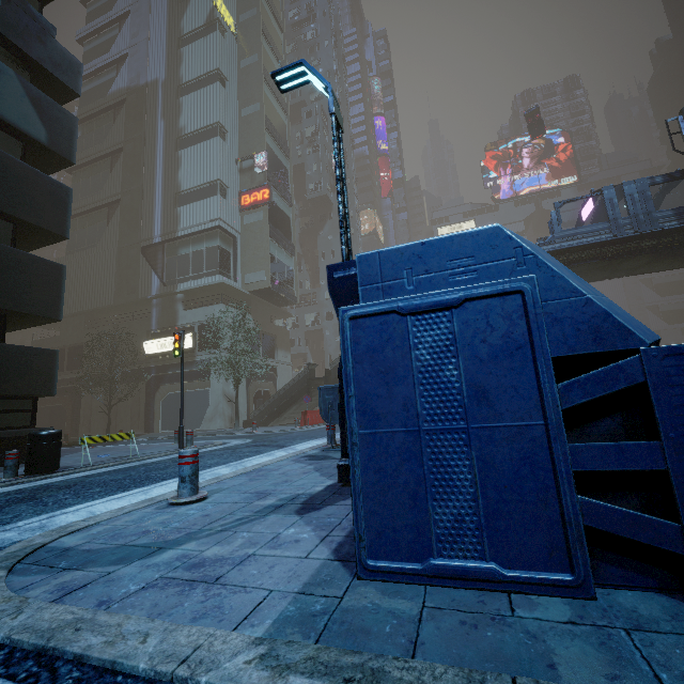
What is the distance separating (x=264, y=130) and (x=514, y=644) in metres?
40.0

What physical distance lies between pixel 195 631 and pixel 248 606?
0.94ft

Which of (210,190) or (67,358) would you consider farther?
(67,358)

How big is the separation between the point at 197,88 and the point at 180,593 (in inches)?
1715

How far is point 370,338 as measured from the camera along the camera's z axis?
2188 millimetres

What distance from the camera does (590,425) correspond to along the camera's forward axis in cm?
184

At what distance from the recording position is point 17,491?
581 cm

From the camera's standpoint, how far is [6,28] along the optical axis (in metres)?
11.2

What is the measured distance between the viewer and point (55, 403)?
3322 cm

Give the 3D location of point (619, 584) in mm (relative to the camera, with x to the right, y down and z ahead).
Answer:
(1380, 1205, 1702)

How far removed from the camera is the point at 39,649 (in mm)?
1576

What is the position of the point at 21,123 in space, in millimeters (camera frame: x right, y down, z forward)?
(-10485, -7159, 11203)

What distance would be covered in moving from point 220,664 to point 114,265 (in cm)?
3956

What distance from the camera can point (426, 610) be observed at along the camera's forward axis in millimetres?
1647

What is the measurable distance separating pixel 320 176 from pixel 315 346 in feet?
79.5

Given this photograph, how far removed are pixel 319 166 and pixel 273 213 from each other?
62.2ft

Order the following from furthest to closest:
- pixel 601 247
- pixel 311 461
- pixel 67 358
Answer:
pixel 67 358 → pixel 601 247 → pixel 311 461

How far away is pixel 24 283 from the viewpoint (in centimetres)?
1068

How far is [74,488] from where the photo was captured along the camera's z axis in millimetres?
5617

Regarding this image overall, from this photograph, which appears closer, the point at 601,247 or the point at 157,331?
the point at 601,247

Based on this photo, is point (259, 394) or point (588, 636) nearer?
point (588, 636)

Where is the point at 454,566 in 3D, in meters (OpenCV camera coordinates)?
(0.61, 1.21, 1.84)

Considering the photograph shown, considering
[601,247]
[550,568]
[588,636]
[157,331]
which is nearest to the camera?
[588,636]
